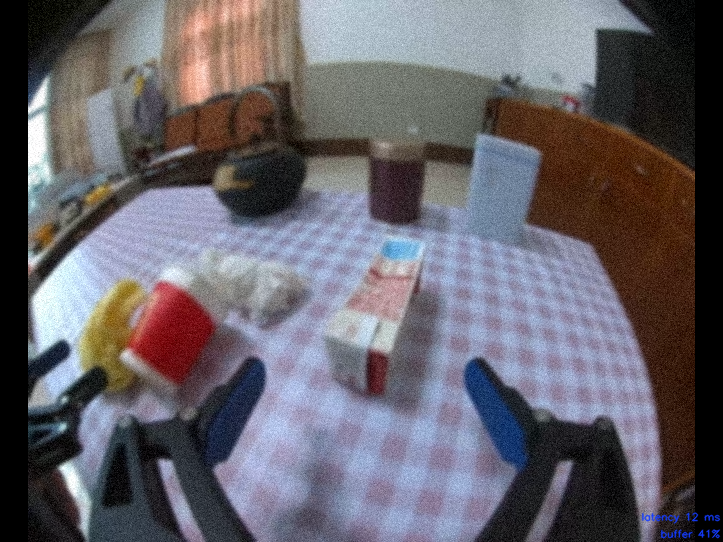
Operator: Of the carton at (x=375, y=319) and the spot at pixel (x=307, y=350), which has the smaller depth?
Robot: The carton at (x=375, y=319) is the nearer one.
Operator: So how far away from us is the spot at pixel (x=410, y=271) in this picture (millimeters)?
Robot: The spot at pixel (x=410, y=271) sits about 166 mm away.
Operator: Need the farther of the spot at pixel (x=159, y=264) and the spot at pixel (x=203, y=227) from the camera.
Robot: Looks like the spot at pixel (x=203, y=227).
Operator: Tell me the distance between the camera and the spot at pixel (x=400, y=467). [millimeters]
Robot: That's 117 mm.
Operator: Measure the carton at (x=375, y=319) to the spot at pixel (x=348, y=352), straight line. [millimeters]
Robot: 22 mm or so.
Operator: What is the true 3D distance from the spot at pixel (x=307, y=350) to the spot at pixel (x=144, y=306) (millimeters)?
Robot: ~128 mm
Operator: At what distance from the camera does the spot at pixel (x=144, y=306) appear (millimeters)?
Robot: The spot at pixel (x=144, y=306) sits about 131 mm away.
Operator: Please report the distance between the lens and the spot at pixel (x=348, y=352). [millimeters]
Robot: About 127 mm from the camera.
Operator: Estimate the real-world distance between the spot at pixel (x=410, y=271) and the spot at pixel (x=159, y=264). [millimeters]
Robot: It's about 321 mm.
